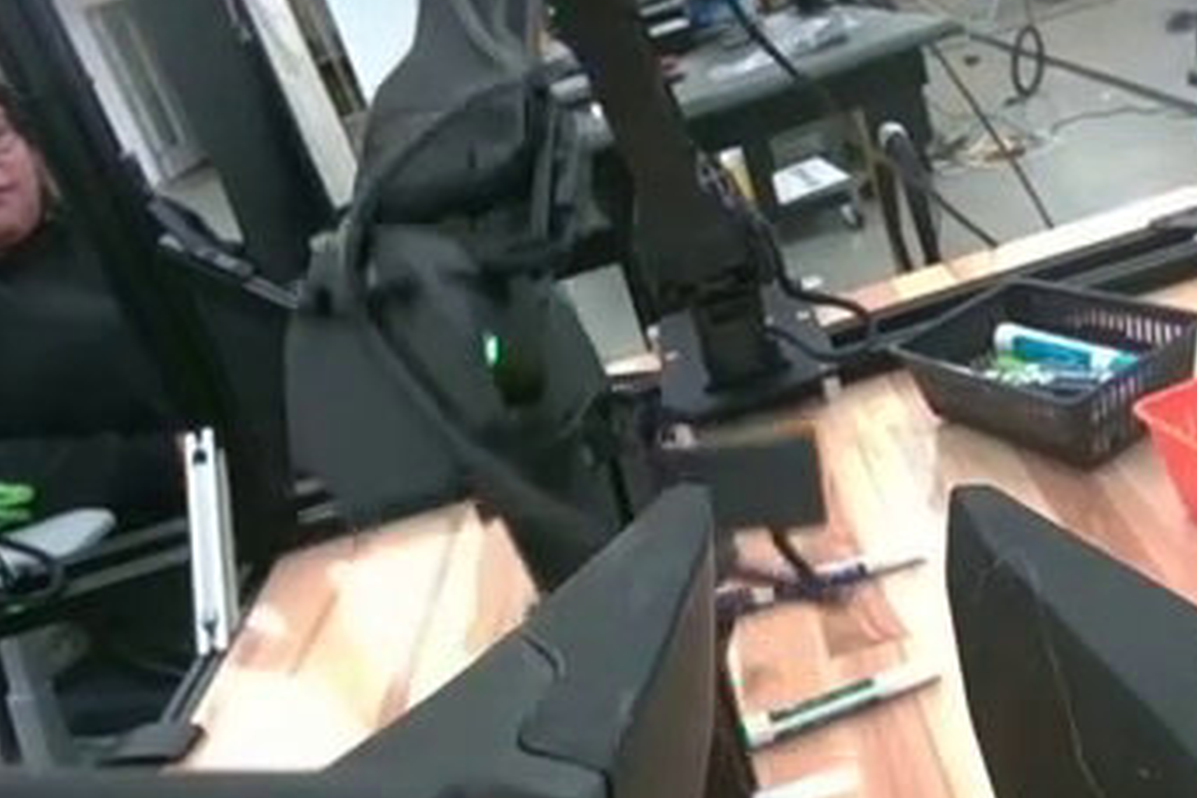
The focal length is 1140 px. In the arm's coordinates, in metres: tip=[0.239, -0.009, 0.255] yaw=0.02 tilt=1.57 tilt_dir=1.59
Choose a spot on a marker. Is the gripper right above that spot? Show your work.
Marker: pixel (862, 694)
Where the gripper would land: below the image
Offset right in the image ~ -0.013 m
Offset up in the image ~ 0.311 m
Image right, in the arm's axes = (cos(yaw), sin(yaw)) = (cos(0.02), sin(0.02)) = (1.000, 0.020)
Image up, in the arm's axes = (-sin(yaw), cos(yaw)) = (-0.020, 1.000)
Move = offset right * image right + offset up * image up = -0.013 * (1.000, 0.020) + 0.311 * (-0.020, 1.000) = (-0.019, 0.311) m
New position = tip + move = (0.239, -0.009) + (-0.019, 0.311) = (0.220, 0.302) m
Distance to move = sqrt((-0.019)**2 + 0.311**2) = 0.312 m
Lined up (within 0.02 m)? 0.312 >= 0.02, so no
